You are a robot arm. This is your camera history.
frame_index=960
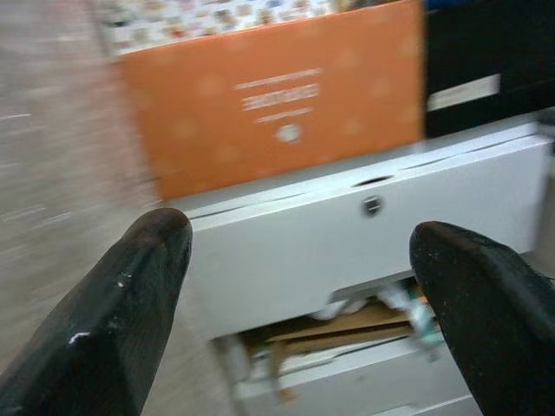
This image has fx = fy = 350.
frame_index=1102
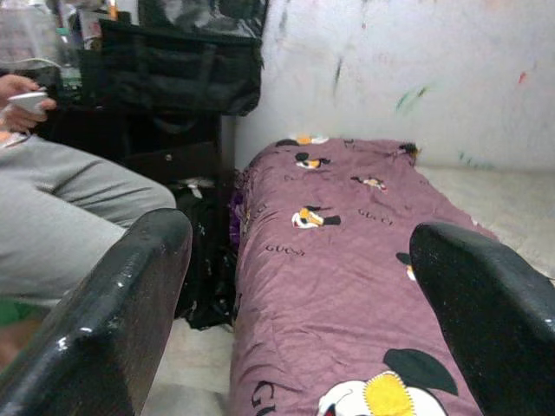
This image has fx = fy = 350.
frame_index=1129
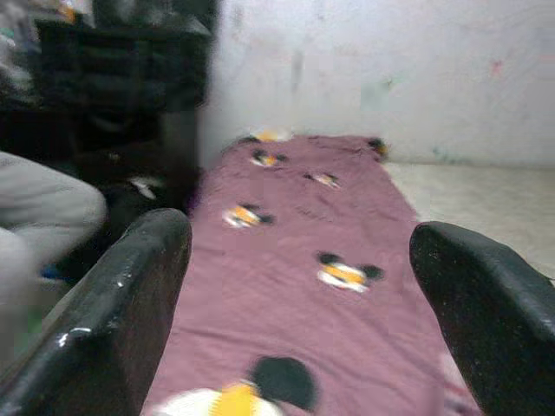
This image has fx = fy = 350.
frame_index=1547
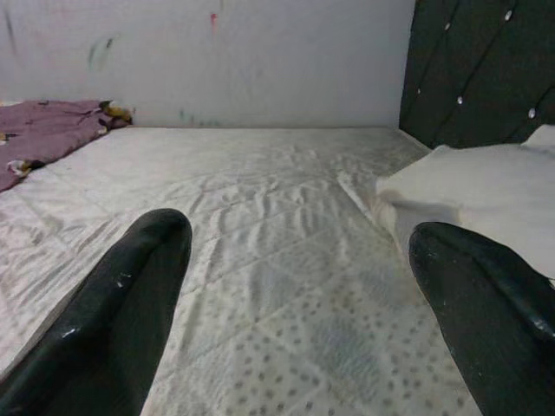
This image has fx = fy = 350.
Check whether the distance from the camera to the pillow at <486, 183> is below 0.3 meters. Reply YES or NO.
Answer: NO
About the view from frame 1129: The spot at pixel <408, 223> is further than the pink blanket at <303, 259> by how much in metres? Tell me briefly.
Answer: That's about 0.144 meters.
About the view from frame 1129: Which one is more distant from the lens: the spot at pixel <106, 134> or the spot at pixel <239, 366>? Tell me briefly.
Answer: The farther one is the spot at pixel <106, 134>.
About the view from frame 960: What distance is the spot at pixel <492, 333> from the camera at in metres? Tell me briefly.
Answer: Roughly 0.067 meters from the viewpoint.
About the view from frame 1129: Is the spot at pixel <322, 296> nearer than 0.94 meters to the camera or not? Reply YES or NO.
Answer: YES
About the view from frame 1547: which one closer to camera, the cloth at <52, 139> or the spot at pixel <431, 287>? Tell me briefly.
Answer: The spot at pixel <431, 287>.
